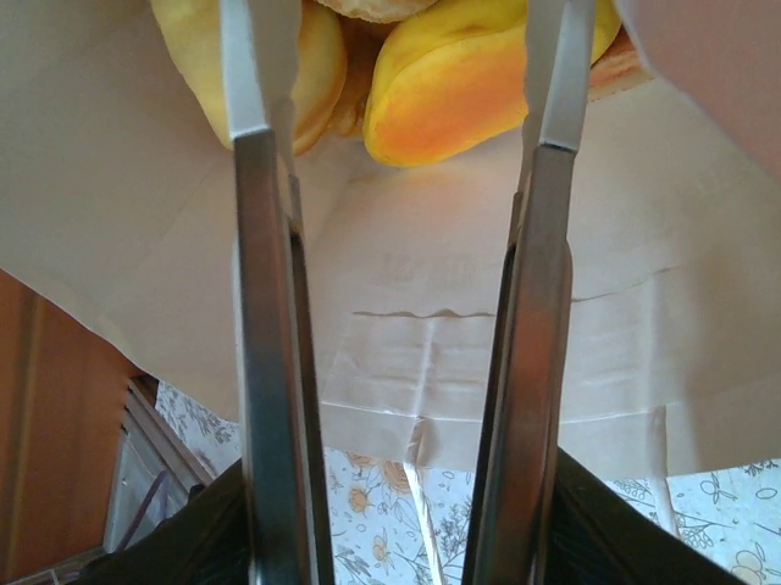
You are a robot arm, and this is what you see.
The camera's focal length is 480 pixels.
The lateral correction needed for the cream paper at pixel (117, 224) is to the left.
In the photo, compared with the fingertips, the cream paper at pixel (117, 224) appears higher.
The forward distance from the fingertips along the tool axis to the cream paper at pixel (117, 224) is 7.4 centimeters.
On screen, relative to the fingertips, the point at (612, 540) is lower.
